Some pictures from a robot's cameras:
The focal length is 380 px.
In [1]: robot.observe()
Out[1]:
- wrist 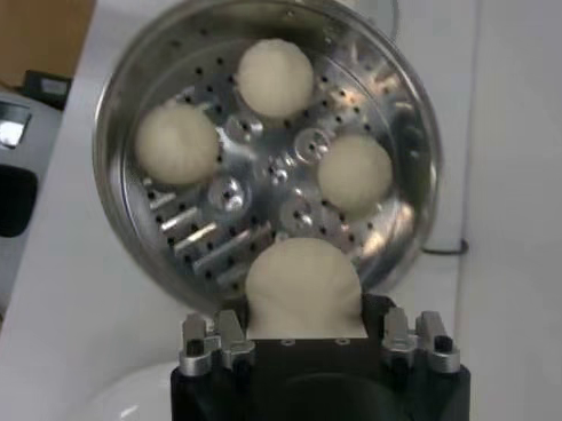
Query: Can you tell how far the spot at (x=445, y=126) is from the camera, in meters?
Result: Approximately 0.590 m.
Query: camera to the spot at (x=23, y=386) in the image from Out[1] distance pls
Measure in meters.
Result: Approximately 0.442 m.
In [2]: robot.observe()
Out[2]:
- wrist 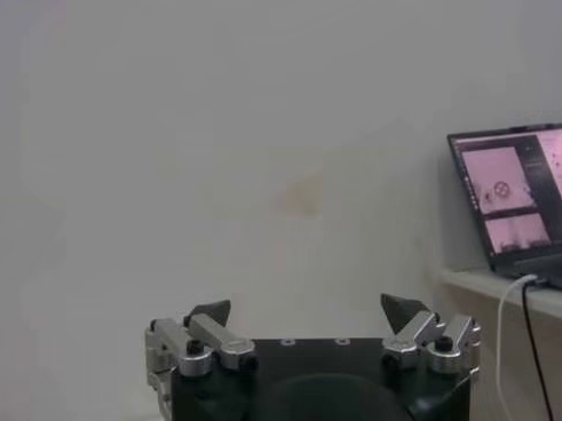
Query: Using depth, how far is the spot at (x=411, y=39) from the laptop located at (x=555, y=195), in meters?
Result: Approximately 0.386 m.
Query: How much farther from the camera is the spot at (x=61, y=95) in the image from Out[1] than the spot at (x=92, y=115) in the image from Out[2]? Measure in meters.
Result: 0.586 m.
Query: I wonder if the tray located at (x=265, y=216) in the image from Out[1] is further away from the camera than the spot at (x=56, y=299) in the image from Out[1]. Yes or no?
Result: No.
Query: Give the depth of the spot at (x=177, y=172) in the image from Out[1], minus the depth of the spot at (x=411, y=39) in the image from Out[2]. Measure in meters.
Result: -0.356 m.
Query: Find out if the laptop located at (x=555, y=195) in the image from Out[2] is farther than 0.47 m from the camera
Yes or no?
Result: Yes.
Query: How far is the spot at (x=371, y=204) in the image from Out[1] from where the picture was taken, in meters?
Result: Approximately 0.361 m.
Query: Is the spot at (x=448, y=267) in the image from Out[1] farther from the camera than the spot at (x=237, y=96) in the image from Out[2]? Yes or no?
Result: No.
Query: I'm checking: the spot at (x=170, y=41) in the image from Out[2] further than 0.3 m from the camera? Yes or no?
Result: Yes.
